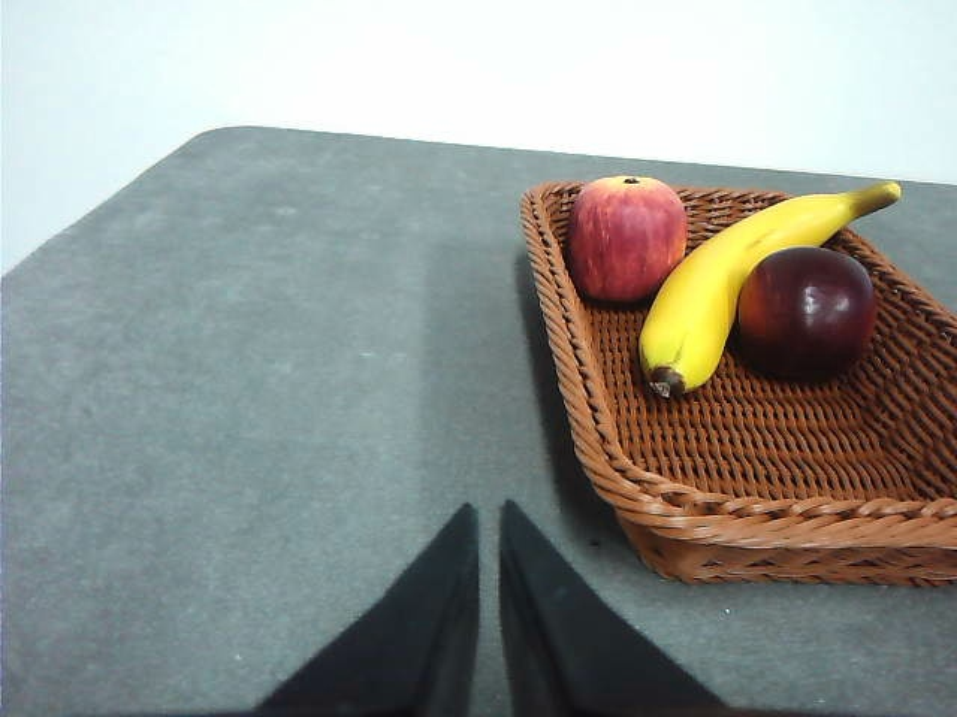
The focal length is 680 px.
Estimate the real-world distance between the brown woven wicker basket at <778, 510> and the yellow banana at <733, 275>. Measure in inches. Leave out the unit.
7.3
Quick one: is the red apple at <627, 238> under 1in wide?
No.
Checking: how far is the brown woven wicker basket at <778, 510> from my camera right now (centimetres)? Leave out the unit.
20.6
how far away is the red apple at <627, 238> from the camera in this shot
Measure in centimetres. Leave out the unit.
37.2
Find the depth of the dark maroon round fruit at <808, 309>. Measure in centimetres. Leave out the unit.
32.5
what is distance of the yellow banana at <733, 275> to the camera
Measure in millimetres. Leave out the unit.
362
